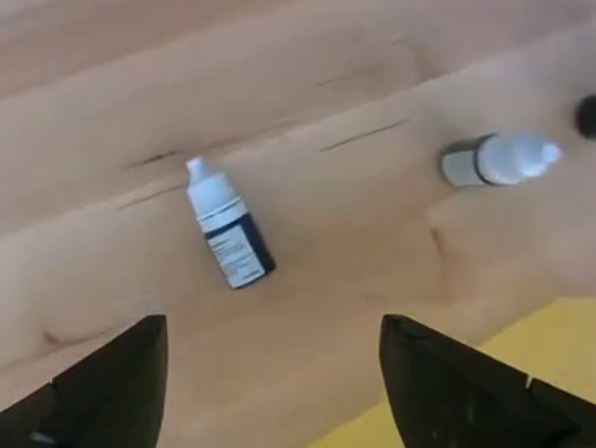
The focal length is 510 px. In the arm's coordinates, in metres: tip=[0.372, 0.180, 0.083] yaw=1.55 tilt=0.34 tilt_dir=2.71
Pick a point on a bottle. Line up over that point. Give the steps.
Bottle: pixel (227, 224)
Going straight down, the gripper lands at: (231, 292)
Error right in the picture ~ -0.004 m
Error up in the picture ~ 0.026 m
Picture right, in the arm's axes = (cos(yaw), sin(yaw)) = (cos(1.55), sin(1.55)) = (0.021, 1.000)
Picture up, in the arm's axes = (-sin(yaw), cos(yaw)) = (-1.000, 0.021)
Move = error right * picture right + error up * picture up = -0.004 * (0.021, 1.000) + 0.026 * (-1.000, 0.021) = (-0.026, -0.003) m
New position = tip + move = (0.372, 0.180) + (-0.026, -0.003) = (0.346, 0.177) m
Distance to move = sqrt((-0.026)**2 + (-0.003)**2) = 0.026 m
Already lined up (within 0.02 m)? 0.026 >= 0.02, so no
